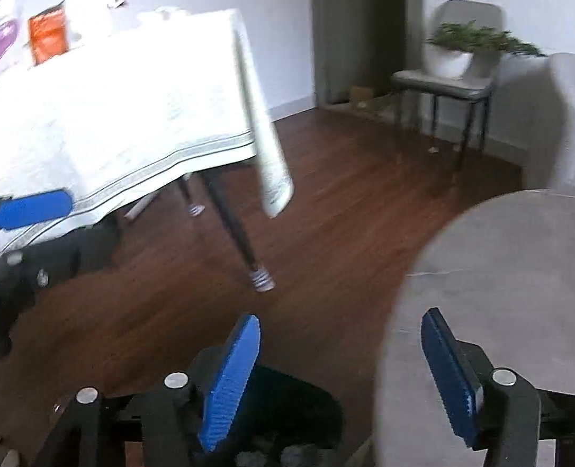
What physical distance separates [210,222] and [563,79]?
1.353m

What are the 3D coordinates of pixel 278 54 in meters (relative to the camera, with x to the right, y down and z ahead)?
(-0.096, -1.185, 1.943)

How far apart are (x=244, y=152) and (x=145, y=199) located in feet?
3.263

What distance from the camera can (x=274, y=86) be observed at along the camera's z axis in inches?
80.66

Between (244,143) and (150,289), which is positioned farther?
(150,289)

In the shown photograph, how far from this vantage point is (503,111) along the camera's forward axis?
128.1 centimetres

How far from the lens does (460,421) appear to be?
0.063 metres

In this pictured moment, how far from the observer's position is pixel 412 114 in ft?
5.753

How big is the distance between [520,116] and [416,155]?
592mm

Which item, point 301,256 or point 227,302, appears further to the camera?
point 301,256

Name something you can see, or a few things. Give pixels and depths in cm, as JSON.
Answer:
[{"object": "bin", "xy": [282, 450], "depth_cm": 52.4}]

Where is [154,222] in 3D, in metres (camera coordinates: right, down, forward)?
(-0.566, -0.046, 1.302)

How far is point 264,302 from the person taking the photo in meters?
0.900

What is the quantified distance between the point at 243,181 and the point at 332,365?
3.243 feet

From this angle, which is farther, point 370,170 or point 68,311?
point 370,170

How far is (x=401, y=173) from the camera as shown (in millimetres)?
1379

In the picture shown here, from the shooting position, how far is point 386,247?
1.011m

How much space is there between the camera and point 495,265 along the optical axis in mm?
211
